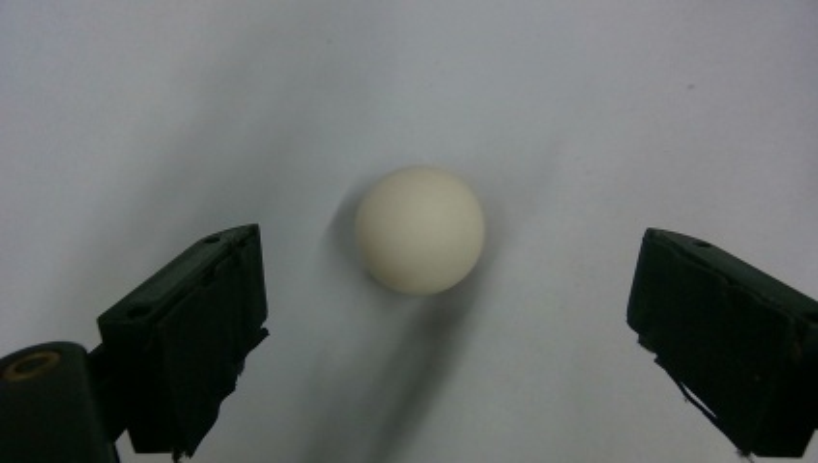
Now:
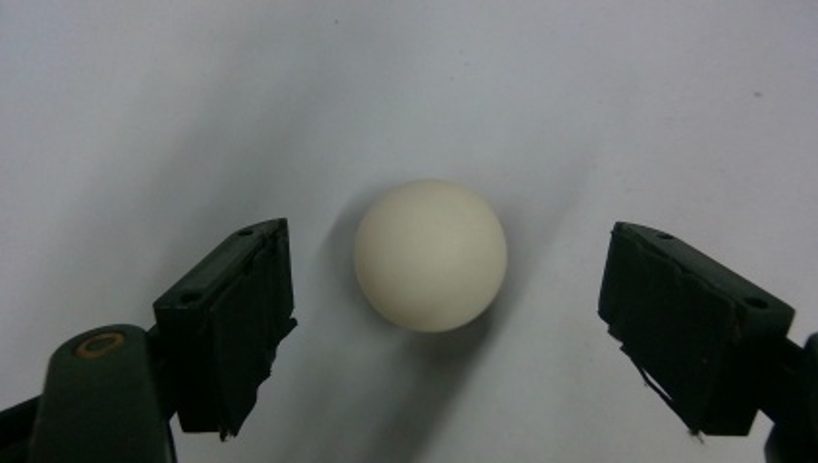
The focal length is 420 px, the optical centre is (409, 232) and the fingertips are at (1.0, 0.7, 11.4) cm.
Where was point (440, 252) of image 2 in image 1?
[427, 236]
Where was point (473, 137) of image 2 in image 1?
[454, 132]
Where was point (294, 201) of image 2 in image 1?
[297, 193]
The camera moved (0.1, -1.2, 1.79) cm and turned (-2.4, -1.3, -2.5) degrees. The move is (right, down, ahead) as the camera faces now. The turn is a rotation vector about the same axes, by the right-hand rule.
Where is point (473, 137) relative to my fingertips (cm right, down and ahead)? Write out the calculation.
In image 1: (454, 132)
Lens distortion: small
Without the rotation = (454, 132) rotated by (2.4, 1.3, 2.5) degrees = (469, 115)
Disparity in y = 115 - 137 = -22 px
Pixels from centre = 115 - 232 = -117 px
Depth = (focal length * move down - pixels from centre * move ahead) / disparity = (420 * (-1.2) - (-117) * 1.79) / (-22) = (-504 - (-209.43)) / (-22) = -294.57 / (-22) = 13.4 cm
Right of the camera = (x - centre x) * depth / focal length = (473 - 409) * 13.4 / 420 = 2.0 cm
Down from the camera = (y - centre y) * depth / focal length = (137 - 232) * 13.4 / 420 = -3.0 cm
From the fingertips = (right, down, depth) - fingertips = (2.0, -3.0, 13.4) - (1.0, 0.7, 11.4) = (1.0, -3.7, 2.0) cm
Between the fingers? no
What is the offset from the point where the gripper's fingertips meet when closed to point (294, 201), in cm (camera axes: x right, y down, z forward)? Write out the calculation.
In image 1: (297, 193)
Lens distortion: small
Without the rotation = (297, 193) rotated by (2.4, 1.3, 2.5) degrees = (309, 171)
Disparity in y = 171 - 201 = -30 px
Pixels from centre = 171 - 232 = -61 px
Depth = (focal length * move down - pixels from centre * move ahead) / disparity = (420 * (-1.2) - (-61) * 1.79) / (-30) = (-504 - (-109.19)) / (-30) = -394.81 / (-30) = 13.2 cm
Right of the camera = (x - centre x) * depth / focal length = (294 - 409) * 13.2 / 420 = -3.6 cm
Down from the camera = (y - centre y) * depth / focal length = (201 - 232) * 13.2 / 420 = -1.0 cm
From the fingertips = (right, down, depth) - fingertips = (-3.6, -1.0, 13.2) - (1.0, 0.7, 11.4) = (-4.6, -1.7, 1.8) cm
Between the fingers? no
